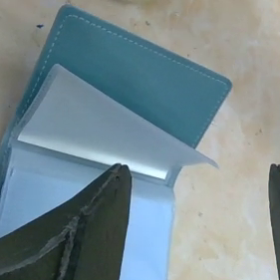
distance camera the surface at (219, 219)
The z-distance from the camera to the surface at (219, 219) is 286 millimetres.
Of the surface at (16, 63) and the surface at (266, 77), which one is farther from the camera?
Of the surface at (266, 77) and the surface at (16, 63), the camera is farther from the surface at (266, 77).
What's the camera depth reading for the surface at (254, 79)?
The surface at (254, 79) appears at a camera distance of 339 millimetres.
Looking at this photo, what's the depth of the surface at (275, 188)?
The surface at (275, 188) is at a depth of 134 millimetres.
depth from camera for the surface at (73, 157)
Along the camera's viewing axis, the surface at (73, 157) is 235 millimetres out.
Find the real distance, not the image one, between the surface at (73, 157) and the surface at (16, 63).
Between the surface at (73, 157) and the surface at (16, 63), the distance is 60 millimetres.
